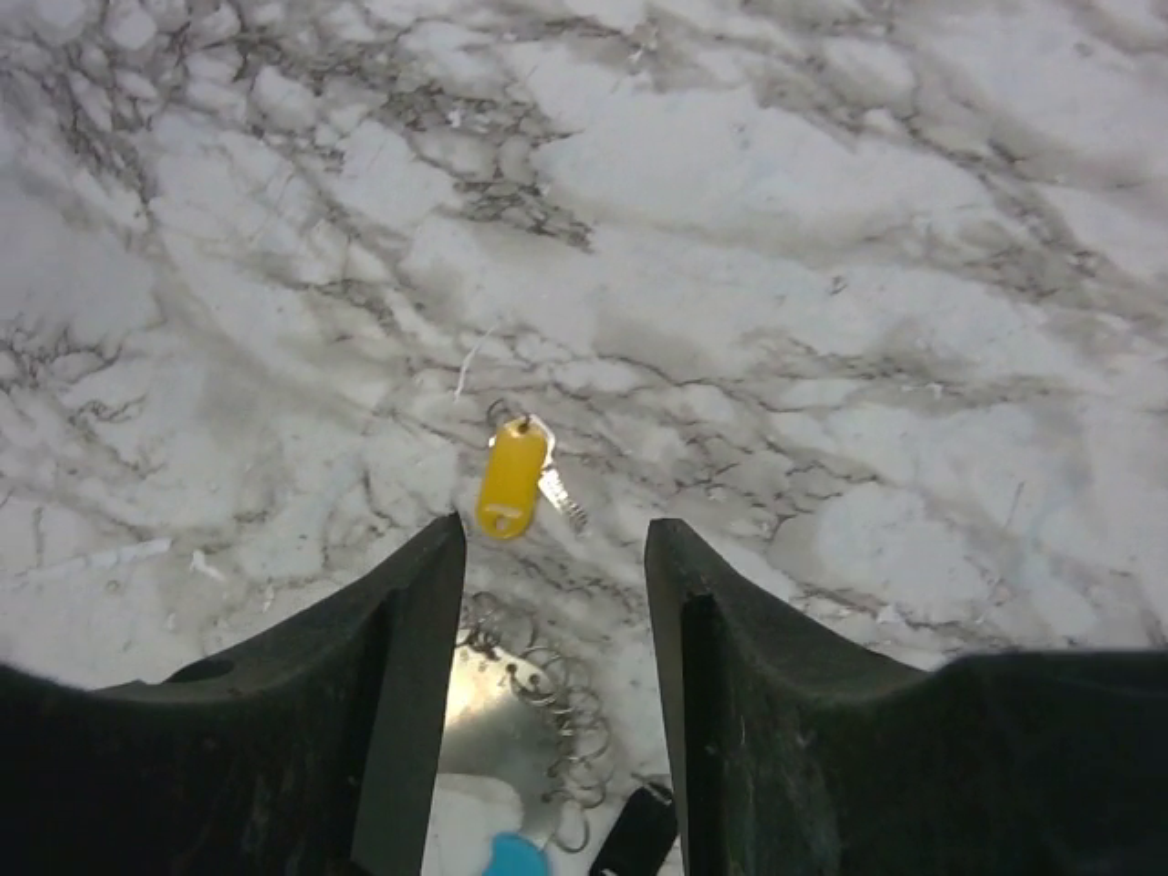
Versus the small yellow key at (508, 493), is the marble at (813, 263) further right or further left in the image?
right
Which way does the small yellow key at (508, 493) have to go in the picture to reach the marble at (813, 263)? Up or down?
up
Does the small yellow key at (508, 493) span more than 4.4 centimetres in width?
no
